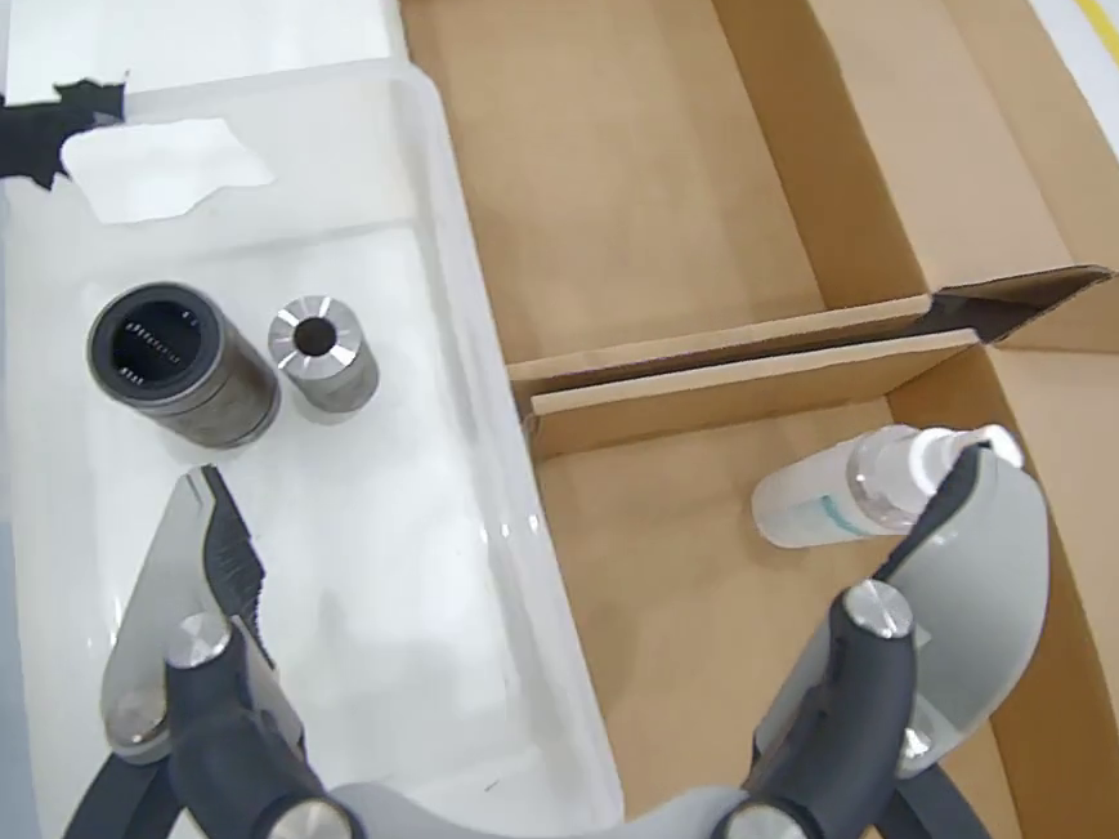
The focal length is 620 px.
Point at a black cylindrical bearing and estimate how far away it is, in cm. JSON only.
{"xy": [166, 351], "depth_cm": 26.4}
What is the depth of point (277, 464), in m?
0.293
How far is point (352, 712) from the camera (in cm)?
27.0
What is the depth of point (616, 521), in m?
0.302
